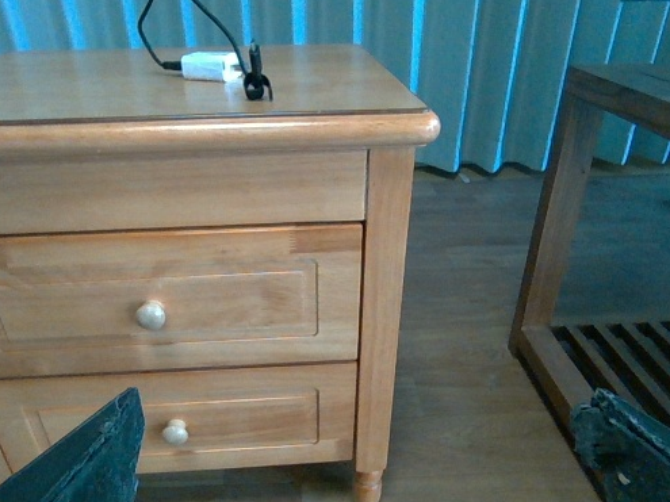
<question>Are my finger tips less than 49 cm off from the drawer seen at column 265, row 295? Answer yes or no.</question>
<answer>yes</answer>
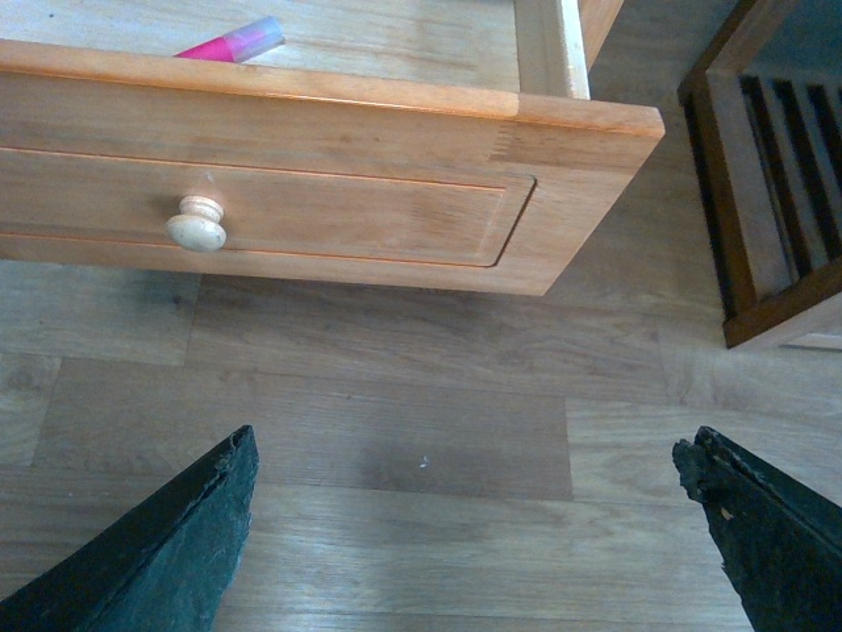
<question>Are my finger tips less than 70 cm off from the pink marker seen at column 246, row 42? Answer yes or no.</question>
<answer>yes</answer>
